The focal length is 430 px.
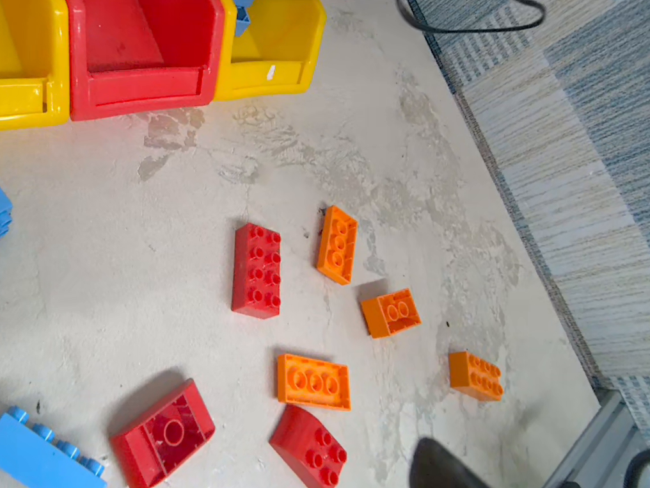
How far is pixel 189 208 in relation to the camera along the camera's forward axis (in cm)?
32.0

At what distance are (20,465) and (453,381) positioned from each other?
1.288 ft

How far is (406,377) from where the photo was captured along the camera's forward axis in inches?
17.15

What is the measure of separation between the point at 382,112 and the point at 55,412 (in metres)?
0.46

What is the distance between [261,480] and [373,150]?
1.121ft

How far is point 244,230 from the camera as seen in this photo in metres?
0.34

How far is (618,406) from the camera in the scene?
697 millimetres

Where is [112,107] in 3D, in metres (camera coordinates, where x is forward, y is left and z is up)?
(0.257, 0.140, 0.086)

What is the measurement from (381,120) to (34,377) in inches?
17.79

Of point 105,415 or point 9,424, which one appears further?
point 105,415

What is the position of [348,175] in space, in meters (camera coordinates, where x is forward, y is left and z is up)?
(0.469, -0.020, 0.068)

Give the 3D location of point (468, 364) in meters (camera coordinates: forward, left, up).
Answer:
(0.473, -0.127, -0.106)

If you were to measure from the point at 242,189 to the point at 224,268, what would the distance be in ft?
0.23

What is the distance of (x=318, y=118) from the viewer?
1.521 feet

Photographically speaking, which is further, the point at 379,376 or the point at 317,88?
the point at 317,88

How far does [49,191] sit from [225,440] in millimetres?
196

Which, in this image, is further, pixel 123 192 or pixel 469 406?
pixel 469 406

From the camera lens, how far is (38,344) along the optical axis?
0.22 meters

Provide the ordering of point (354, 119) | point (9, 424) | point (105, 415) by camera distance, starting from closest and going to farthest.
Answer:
1. point (9, 424)
2. point (105, 415)
3. point (354, 119)

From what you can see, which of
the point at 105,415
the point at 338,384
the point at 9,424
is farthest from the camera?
the point at 338,384

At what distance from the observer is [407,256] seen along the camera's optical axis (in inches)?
19.51

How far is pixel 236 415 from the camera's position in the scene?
0.30 meters

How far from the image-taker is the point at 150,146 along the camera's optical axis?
1.013 feet
